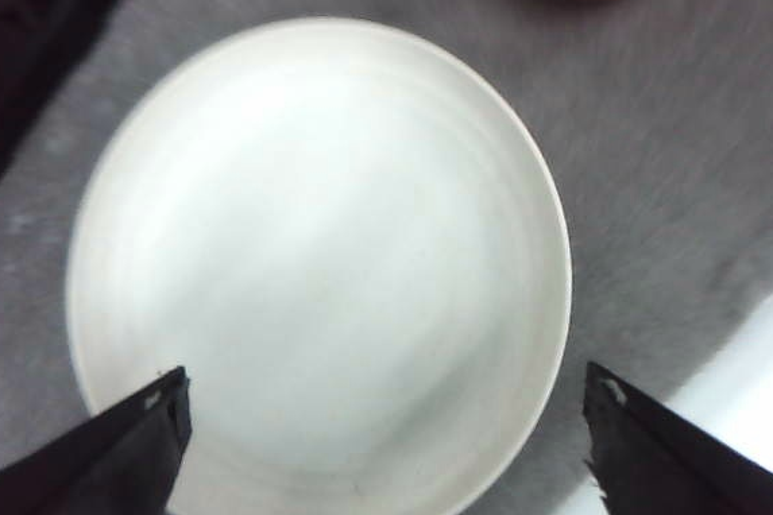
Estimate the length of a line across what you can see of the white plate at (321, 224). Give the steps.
Real size ≈ 20.5 cm
Opposite edges: (68, 287), (569, 287)
Size in pixels = 569 - 68 = 501 px
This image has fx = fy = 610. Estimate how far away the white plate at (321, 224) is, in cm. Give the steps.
Distance from the camera = focal length × real size / size in pixels = 610 × 20.5 / 501 = 25.0 cm
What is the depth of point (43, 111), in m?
0.307
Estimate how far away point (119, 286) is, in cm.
26.9
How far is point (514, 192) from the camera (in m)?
0.228
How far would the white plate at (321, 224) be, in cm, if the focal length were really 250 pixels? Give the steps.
Distance from the camera = focal length × real size / size in pixels = 250 × 20.5 / 501 = 10.2 cm
